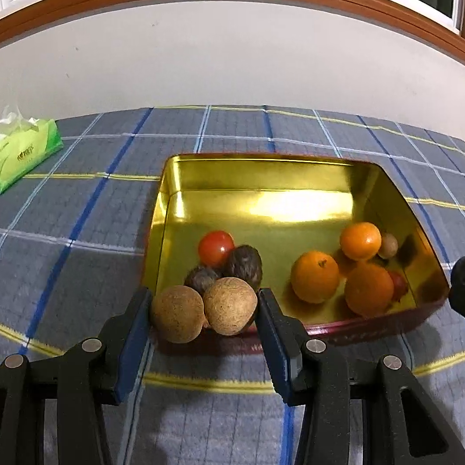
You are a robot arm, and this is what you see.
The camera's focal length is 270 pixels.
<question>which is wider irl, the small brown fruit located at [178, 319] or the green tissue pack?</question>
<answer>the green tissue pack</answer>
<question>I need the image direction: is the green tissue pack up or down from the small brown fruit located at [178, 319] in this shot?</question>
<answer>up</answer>
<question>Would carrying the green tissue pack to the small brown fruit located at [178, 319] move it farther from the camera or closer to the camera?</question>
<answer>closer</answer>
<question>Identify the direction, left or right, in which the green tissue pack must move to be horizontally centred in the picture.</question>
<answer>right</answer>
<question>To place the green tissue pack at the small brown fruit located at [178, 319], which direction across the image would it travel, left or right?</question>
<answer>right</answer>
